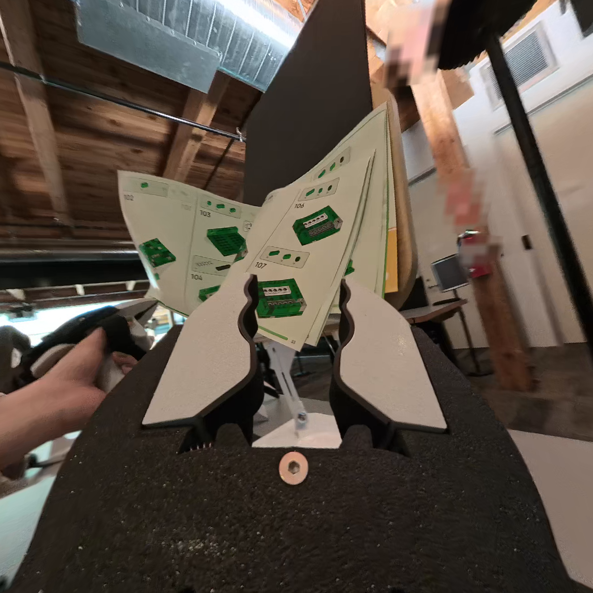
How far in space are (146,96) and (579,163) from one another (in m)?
4.254

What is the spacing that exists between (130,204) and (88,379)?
0.215 metres

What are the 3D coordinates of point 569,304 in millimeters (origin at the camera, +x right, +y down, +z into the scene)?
(2755, 82, 2506)

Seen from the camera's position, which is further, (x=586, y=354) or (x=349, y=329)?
(x=586, y=354)

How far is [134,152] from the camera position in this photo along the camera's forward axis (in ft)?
10.461

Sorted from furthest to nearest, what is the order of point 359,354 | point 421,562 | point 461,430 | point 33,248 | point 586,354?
point 33,248
point 586,354
point 359,354
point 461,430
point 421,562

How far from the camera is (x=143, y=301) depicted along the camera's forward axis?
33.0 centimetres

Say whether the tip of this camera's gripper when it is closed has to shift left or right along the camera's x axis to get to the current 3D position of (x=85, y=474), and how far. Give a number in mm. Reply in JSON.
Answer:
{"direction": "left", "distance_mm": 44}

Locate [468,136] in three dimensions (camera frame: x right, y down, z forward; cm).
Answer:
(199.9, -186.5, 289.8)

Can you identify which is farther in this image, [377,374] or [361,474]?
[377,374]

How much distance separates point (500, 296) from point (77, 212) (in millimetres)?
5768

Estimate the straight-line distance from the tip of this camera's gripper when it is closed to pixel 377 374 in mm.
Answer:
81

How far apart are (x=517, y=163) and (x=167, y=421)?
12.382 feet

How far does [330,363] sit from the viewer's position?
4.316 m

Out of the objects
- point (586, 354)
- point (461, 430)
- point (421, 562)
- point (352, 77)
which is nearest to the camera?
point (421, 562)

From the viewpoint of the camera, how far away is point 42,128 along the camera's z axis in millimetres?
2230

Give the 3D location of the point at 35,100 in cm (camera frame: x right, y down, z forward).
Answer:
(-210.2, -157.6, 200.5)

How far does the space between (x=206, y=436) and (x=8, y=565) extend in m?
0.379

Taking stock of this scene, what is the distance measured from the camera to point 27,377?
0.819 ft

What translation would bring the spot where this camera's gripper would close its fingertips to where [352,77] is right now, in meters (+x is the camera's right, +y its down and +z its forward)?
(0.058, -0.217, 0.115)

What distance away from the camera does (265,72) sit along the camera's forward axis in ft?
5.647

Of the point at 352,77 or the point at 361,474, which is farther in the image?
the point at 352,77

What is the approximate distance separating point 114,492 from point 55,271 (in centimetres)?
547.6

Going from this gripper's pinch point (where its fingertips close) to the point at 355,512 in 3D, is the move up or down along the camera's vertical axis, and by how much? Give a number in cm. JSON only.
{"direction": "down", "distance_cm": 4.8}

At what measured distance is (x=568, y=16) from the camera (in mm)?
2246

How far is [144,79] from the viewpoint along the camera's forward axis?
7.796 feet

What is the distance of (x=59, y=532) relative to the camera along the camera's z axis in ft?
0.145
